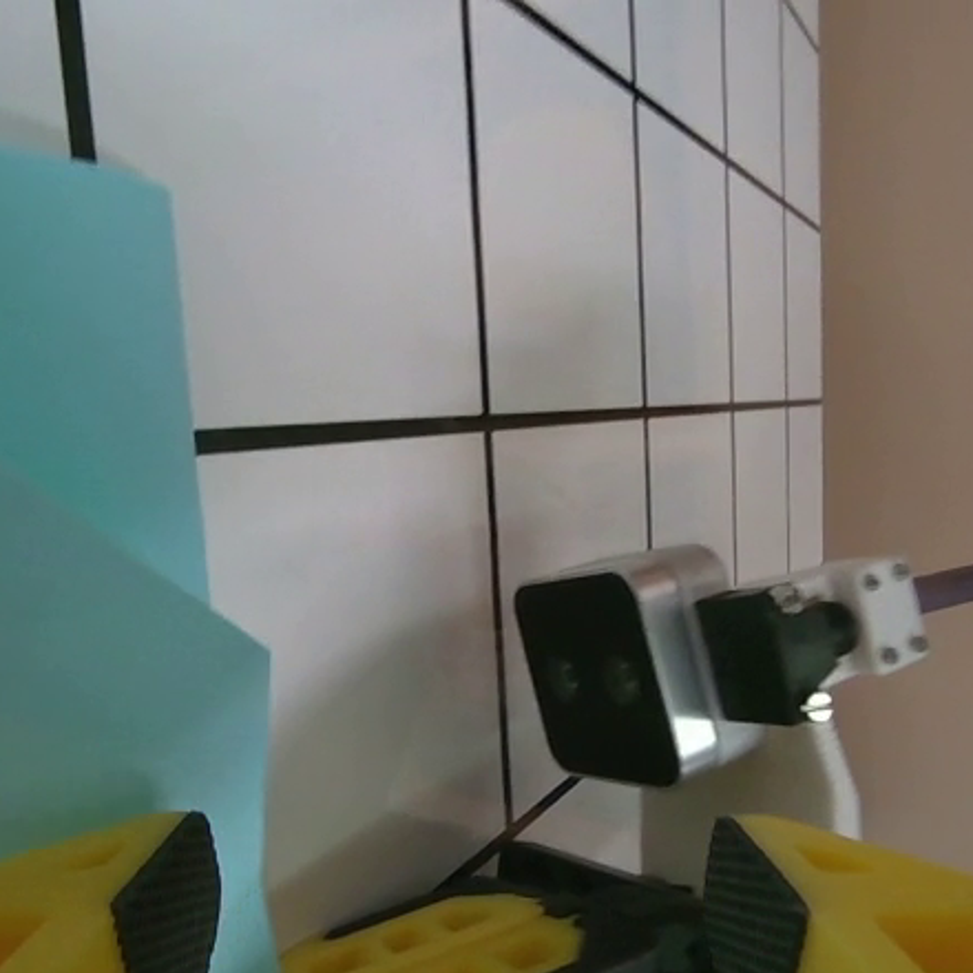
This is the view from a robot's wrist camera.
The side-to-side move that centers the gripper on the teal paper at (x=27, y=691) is 5.4 cm left.
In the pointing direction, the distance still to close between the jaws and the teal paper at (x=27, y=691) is 1.9 cm.
